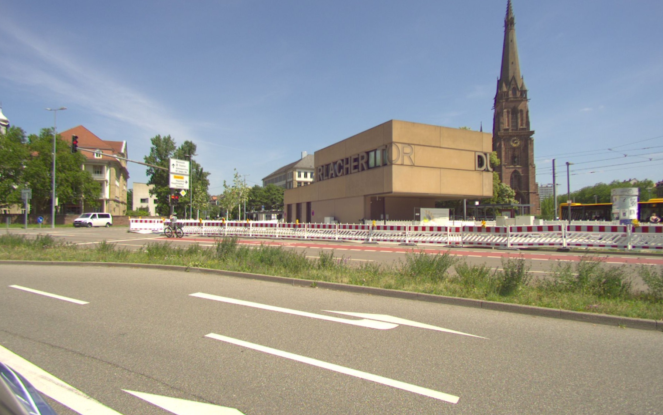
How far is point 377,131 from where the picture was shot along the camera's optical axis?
25.9 meters

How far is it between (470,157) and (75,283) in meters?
25.4

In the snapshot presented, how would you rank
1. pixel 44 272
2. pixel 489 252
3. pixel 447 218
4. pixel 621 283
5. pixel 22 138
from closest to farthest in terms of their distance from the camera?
pixel 621 283
pixel 44 272
pixel 489 252
pixel 447 218
pixel 22 138

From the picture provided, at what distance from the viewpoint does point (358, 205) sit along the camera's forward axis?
27965 mm

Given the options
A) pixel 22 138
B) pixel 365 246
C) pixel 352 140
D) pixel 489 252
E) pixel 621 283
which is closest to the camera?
pixel 621 283

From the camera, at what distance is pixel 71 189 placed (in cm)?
7033

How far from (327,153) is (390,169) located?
33.1 ft

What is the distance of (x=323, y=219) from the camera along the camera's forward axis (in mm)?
33620

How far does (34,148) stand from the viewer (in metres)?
68.2

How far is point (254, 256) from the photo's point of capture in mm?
9740

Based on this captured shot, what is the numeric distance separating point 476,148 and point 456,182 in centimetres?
316

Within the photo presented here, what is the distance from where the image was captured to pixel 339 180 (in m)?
30.7

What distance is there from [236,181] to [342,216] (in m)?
11.0

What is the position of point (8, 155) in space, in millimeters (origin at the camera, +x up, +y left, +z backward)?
(9444, 60717, -66914)

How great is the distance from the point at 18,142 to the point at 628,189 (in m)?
92.2

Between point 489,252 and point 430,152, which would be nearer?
point 489,252

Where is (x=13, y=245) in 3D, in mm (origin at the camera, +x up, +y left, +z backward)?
(-1524, 13032, -14608)

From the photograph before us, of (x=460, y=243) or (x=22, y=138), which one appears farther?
(x=22, y=138)

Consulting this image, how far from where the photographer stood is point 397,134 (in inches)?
960

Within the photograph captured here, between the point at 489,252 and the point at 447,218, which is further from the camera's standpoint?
the point at 447,218

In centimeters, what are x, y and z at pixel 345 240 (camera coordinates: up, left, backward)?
(-188, -84, -2174)

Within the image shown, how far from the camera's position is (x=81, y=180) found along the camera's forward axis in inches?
2855

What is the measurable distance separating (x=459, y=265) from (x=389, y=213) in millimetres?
20566
